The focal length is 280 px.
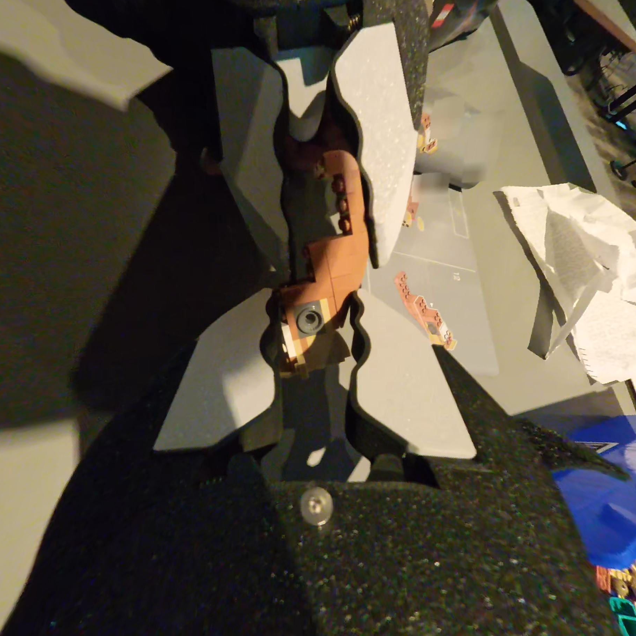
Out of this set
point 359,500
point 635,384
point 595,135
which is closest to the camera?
point 359,500

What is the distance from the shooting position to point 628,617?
0.187m

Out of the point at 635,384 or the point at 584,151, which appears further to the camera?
the point at 584,151

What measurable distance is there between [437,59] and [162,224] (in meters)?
0.426

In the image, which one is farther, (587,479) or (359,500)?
(587,479)

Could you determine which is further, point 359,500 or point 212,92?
point 212,92

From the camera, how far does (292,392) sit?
0.542ft

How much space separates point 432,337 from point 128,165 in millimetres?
233

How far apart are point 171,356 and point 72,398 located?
43 mm

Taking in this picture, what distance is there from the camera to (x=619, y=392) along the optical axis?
11.80 inches

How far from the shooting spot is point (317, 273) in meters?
0.119

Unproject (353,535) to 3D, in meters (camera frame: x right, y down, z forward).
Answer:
(0.006, 0.036, 0.047)

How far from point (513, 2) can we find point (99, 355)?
0.930 metres

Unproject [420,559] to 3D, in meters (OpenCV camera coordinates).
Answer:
(0.016, 0.038, 0.045)

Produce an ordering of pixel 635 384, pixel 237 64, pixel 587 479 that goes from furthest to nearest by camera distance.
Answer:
1. pixel 635 384
2. pixel 587 479
3. pixel 237 64

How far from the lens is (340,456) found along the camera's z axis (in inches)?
6.51

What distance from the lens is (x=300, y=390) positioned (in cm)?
16.8

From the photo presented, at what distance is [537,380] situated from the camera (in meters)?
0.254

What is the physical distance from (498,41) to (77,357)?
719 millimetres

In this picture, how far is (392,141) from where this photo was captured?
112 mm

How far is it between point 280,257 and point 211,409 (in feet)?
0.227

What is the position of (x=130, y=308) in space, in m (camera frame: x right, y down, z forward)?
(-0.098, -0.005, 0.145)

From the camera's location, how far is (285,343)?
5.13 inches
